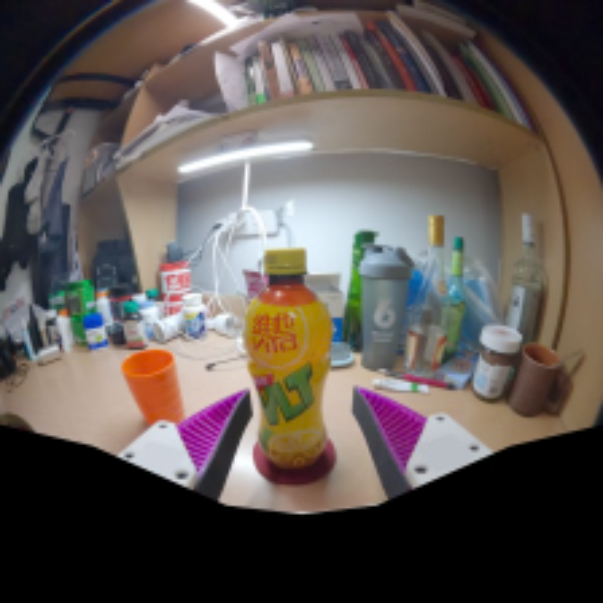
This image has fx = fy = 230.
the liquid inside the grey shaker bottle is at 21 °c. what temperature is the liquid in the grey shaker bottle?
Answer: the liquid in the grey shaker bottle is at 21 °c.
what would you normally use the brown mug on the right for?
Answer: it's normally used for drinking hot drinks like coffee or tea.
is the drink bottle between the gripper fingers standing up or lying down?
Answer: standing upright
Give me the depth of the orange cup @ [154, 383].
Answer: Around 20.9 cm.
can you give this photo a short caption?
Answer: robot gripper facing a cluttered desk
